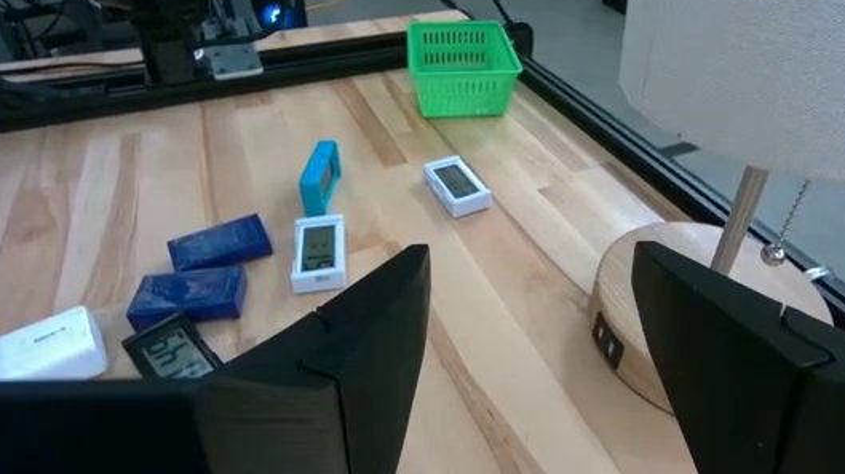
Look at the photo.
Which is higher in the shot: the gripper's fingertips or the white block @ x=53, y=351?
The gripper's fingertips are higher in the shot.
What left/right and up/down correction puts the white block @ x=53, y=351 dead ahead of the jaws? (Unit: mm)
Just 246 millimetres left and 125 millimetres down.
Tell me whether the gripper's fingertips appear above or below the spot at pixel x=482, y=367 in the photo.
The gripper's fingertips appear above the spot at pixel x=482, y=367 in the photo.
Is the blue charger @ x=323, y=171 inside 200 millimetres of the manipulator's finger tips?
No
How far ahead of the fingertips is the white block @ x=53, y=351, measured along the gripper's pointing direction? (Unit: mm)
About 128 millimetres.
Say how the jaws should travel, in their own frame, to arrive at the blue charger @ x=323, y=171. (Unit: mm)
The gripper should go 148 millimetres left, 80 millimetres down and 294 millimetres forward.
